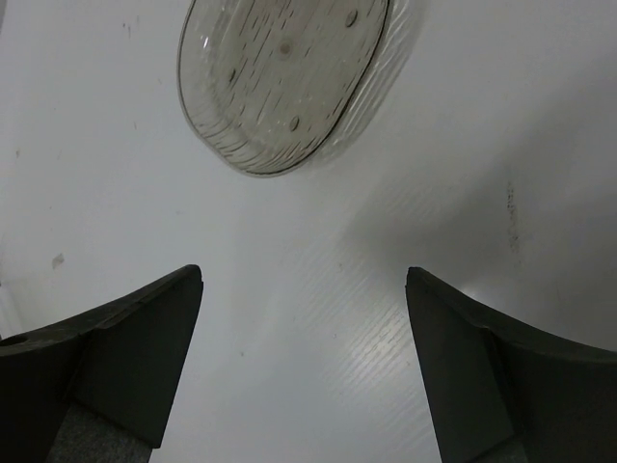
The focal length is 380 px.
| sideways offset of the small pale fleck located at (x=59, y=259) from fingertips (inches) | 10.9 left |
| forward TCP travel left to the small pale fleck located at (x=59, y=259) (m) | 0.155 |
